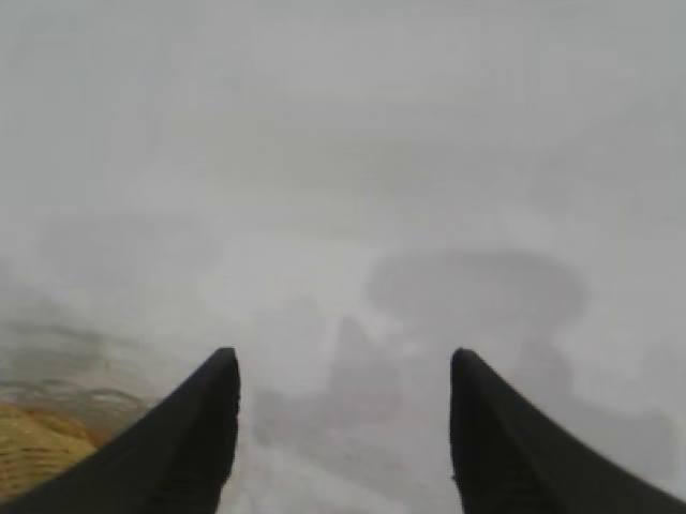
**how far apart the spot at pixel (272, 205) and the spot at pixel (104, 195)
1: 9 centimeters
2: 5 centimeters**
1

**how far apart the spot at pixel (333, 283) and the spot at pixel (525, 96)
1: 12 centimeters
2: 6 centimeters**
1

**how far apart the spot at pixel (558, 62) and the spot at pixel (340, 175)
1: 11 centimeters
2: 3 centimeters
3: 6 centimeters**
1

**How far into the scene is the spot at pixel (340, 175), counting from the camera?
1: 14 centimeters
2: 8 centimeters
3: 25 centimeters
4: 4 centimeters**
3

**What depth would a depth sensor at the camera report for the spot at pixel (272, 205)?
1: 15 centimeters
2: 8 centimeters
3: 44 centimeters
4: 26 centimeters**
4

**Compute the depth of the spot at pixel (525, 96) in camera coordinates.
1: 24 centimeters
2: 48 centimeters**
1

